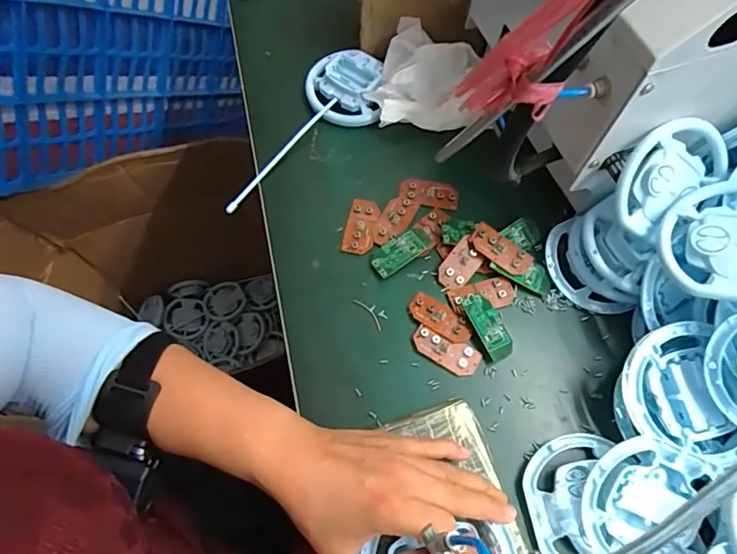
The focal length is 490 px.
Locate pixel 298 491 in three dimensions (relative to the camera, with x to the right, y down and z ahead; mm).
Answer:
(-44, 134, 304)

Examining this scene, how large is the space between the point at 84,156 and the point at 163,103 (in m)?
0.16

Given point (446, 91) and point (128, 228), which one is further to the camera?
point (128, 228)

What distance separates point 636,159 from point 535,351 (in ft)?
0.59

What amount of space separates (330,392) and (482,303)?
0.16 m

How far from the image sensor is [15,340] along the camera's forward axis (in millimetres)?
294

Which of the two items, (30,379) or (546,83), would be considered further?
(30,379)

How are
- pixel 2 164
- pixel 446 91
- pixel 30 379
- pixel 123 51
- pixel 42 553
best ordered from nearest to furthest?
pixel 42 553 → pixel 30 379 → pixel 446 91 → pixel 2 164 → pixel 123 51

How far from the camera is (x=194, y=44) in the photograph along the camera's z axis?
818 millimetres

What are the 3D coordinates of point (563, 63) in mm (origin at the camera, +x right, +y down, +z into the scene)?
(87, -96, 218)

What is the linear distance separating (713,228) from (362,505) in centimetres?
32.9

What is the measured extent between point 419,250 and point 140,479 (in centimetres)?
29.3

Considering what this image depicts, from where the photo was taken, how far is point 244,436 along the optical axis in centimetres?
31.3

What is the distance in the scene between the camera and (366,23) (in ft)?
1.80

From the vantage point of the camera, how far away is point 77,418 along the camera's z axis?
31.7cm

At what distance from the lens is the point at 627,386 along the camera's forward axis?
377mm

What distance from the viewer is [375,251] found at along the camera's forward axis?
0.47 m

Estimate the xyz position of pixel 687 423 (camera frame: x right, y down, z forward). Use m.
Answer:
(0.244, 0.112, 0.373)

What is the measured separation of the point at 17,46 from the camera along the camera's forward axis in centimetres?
58.7

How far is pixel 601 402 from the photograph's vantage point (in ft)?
1.38

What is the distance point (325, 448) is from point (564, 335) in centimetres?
25.1

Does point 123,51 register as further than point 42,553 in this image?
Yes

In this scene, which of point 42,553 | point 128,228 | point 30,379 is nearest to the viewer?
point 42,553
